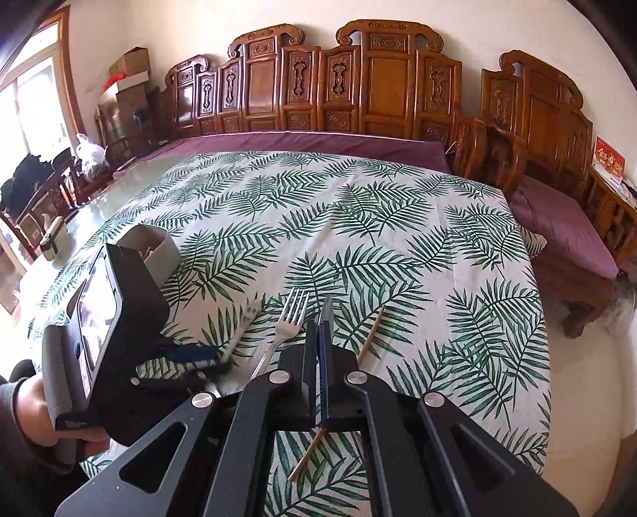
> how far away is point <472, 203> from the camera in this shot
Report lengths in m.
It's roughly 0.413 m from the lens.
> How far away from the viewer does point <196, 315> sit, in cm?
It's about 27.7 cm away.
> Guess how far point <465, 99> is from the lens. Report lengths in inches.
It's 30.7 in away.
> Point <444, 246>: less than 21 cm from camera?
no
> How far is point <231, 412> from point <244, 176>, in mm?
It's about 555 mm.
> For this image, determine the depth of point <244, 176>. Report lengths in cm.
I'd say 53.4 cm.
